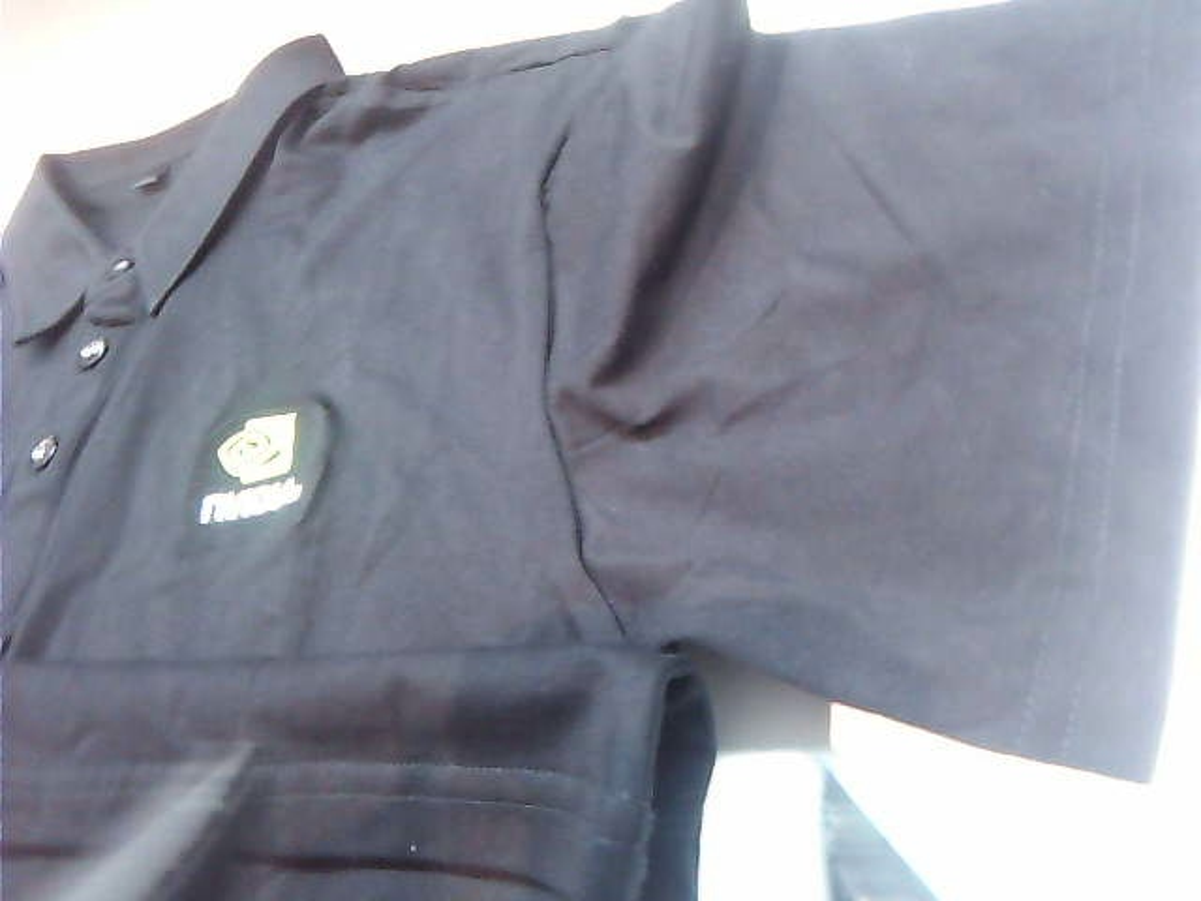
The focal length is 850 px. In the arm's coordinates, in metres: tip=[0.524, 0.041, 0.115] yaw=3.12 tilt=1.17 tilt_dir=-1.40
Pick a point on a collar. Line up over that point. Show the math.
Collar: pixel (57, 261)
Spot straight below the gripper: (734, 869)
Gap right in the image ~ -0.282 m
Gap up in the image ~ 0.242 m
Image right, in the arm's axes = (cos(yaw), sin(yaw)) = (cos(3.12), sin(3.12)) = (-1.000, 0.022)
Image up, in the arm's axes = (-sin(yaw), cos(yaw)) = (-0.022, -1.000)
Move = gap right * image right + gap up * image up = -0.282 * (-1.000, 0.022) + 0.242 * (-0.022, -1.000) = (0.277, -0.248) m
Target = tip + move = (0.524, 0.041) + (0.277, -0.248) = (0.801, -0.207) m
Length of the move = sqrt(0.277**2 + (-0.248)**2) = 0.372 m
Lined up before moving (within 0.02 m)? 0.372 >= 0.02, so no
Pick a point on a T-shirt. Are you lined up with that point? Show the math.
T-shirt: pixel (453, 389)
Spot straight below the gripper: (734, 869)
Gap right in the image ~ -0.071 m
Gap up in the image ~ 0.120 m
Image right, in the arm's axes = (cos(yaw), sin(yaw)) = (cos(3.12), sin(3.12)) = (-1.000, 0.022)
Image up, in the arm's axes = (-sin(yaw), cos(yaw)) = (-0.022, -1.000)
Move = gap right * image right + gap up * image up = -0.071 * (-1.000, 0.022) + 0.120 * (-0.022, -1.000) = (0.068, -0.122) m
Target = tip + move = (0.524, 0.041) + (0.068, -0.122) = (0.592, -0.081) m
Length of the move = sqrt(0.068**2 + (-0.122)**2) = 0.140 m
Lined up (within 0.02 m)? 0.140 >= 0.02, so no
